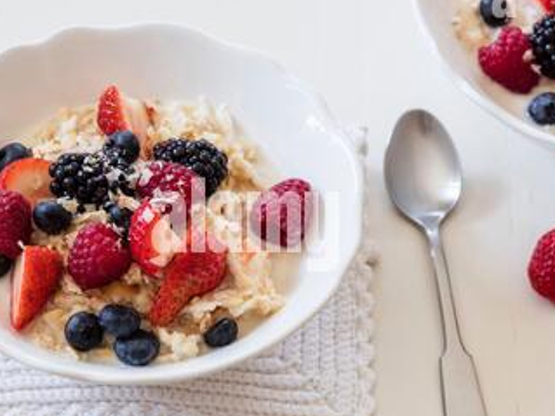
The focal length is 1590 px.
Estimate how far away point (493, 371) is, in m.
0.630
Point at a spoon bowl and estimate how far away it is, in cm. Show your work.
Location: (423, 169)
Edges: (414, 110), (430, 225)
Size in the image = sqrt((430 - 414)^2 + (225 - 110)^2) = 116 px
Physical size: about 4.9 cm
Depth = focal length * physical size / size in the image = 1590 * 4.9 / 116 = 67.2 cm
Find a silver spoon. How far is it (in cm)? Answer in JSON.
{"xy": [427, 208], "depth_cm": 67.2}
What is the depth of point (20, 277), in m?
0.599
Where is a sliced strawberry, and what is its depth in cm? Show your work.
Location: (188, 281)
Edges: (150, 321), (221, 248)
Size in the image = sqrt((221 - 150)^2 + (321 - 248)^2) = 102 px
Physical size: about 3.8 cm
Depth = focal length * physical size / size in the image = 1590 * 3.8 / 102 = 59.2 cm
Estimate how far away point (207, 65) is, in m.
0.669
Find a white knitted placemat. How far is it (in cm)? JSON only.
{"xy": [225, 401], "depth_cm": 61.4}
